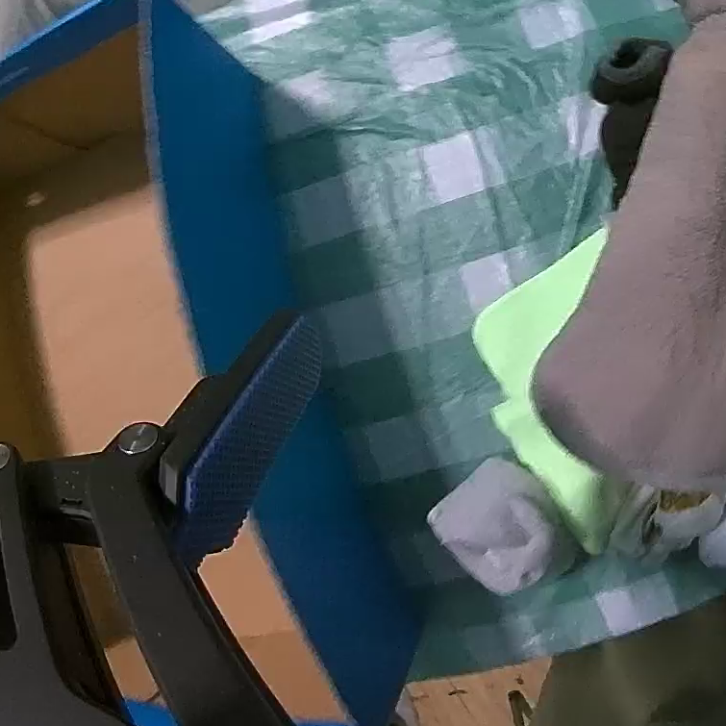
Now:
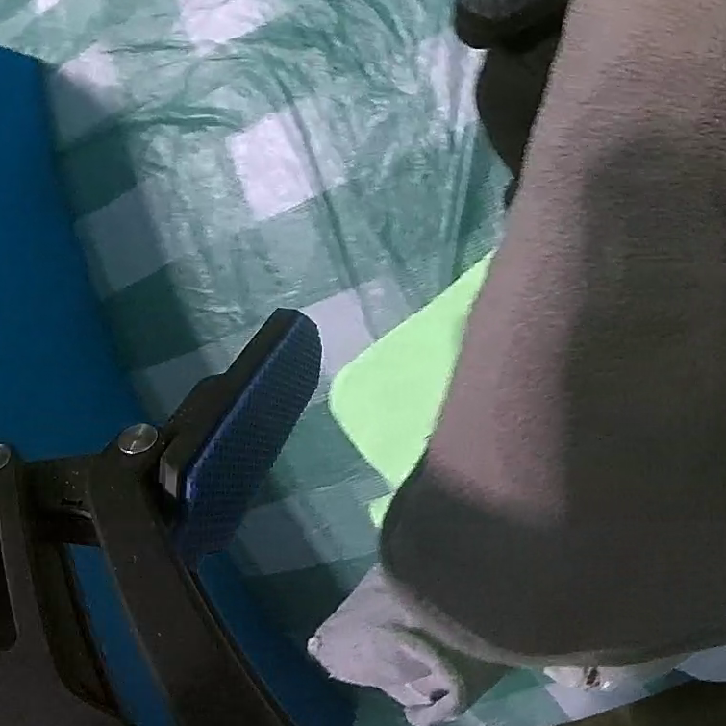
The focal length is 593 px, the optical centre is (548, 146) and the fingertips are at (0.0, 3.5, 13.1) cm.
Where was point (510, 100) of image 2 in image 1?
[624, 134]
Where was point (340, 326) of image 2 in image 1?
[490, 278]
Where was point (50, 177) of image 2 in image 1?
[261, 162]
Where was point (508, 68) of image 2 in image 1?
[625, 114]
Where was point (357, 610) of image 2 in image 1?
[474, 482]
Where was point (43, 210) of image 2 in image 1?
[261, 180]
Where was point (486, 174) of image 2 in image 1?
[599, 183]
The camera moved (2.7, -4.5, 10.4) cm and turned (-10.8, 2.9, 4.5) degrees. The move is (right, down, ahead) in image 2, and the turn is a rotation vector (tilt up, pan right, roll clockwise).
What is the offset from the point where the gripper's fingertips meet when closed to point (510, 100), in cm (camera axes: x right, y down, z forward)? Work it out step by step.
Match in image 1: (624, 134)
Lens distortion: small
Corrected for the turn = (624, 134) rotated by (10.8, -2.9, -4.5) degrees = (589, 16)
Parallax in y = 16 - 100 = -84 px
Pixels from centre = 16 - 146 = -130 px
Depth = (focal length · move down - pixels from centre · move ahead) / parallax = (593 · (-4.5) - (-130) · 10.4) / (-84) = (-2668.5 - (-1352)) / (-84) = -1316.5 / (-84) = 15.7 cm
Right of the camera = (x - centre x) · depth / focal length = (510 - 548) · 15.7 / 593 = -1.0 cm
Down from the camera = (y - centre y) · depth / focal length = (100 - 146) · 15.7 / 593 = -1.2 cm
Offset = (right, down, depth) - fingertips = (-1.0, -1.2, 15.7) - (0.0, 3.5, 13.1) = (-1.0, -4.7, 2.6) cm
Between the fingers? no
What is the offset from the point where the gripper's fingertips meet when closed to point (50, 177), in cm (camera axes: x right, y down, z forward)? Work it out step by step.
Match in image 1: (261, 162)
Lens distortion: too large to triangulate
Depth by eye ≈ 16.2 cm
Right of the camera ≈ -18.5 cm
Down from the camera ≈ 1.1 cm
Offset = (right, down, depth) - fingertips = (-18.5, 1.1, 16.2) - (0.0, 3.5, 13.1) = (-18.5, -2.4, 3.1) cm
Between the fingers? no
